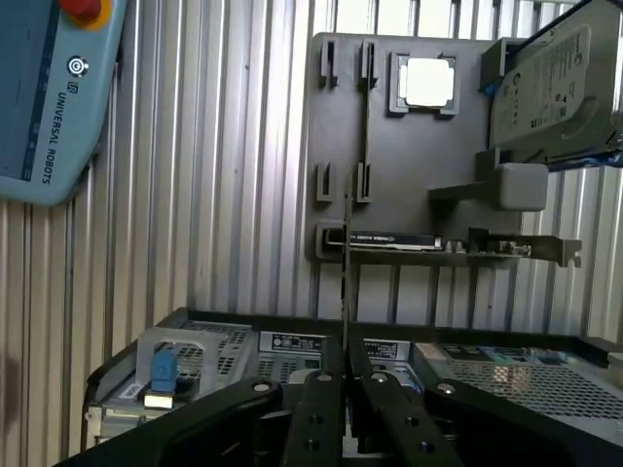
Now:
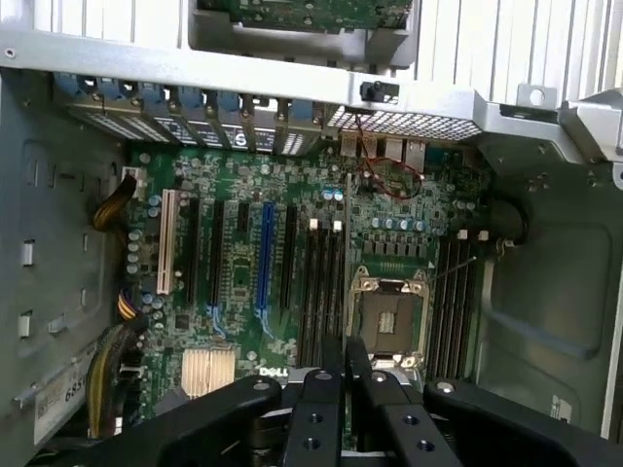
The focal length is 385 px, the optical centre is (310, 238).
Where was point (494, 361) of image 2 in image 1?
out of view
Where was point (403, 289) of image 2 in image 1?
out of view
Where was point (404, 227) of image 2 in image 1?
hidden
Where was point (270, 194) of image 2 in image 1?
hidden
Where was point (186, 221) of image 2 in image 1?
hidden
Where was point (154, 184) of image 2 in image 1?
hidden
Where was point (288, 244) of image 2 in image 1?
hidden
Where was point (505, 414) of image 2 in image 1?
on the gripper
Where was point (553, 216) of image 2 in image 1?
out of view
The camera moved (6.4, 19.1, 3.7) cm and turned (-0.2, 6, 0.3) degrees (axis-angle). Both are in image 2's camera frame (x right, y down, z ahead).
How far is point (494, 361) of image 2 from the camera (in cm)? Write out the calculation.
Same point in image 1: out of view, so can't triangulate
Estimated depth ≈ 34.8 cm
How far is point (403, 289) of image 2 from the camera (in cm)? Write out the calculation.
Same point in image 1: out of view, so can't triangulate
Estimated depth ≈ 35.7 cm
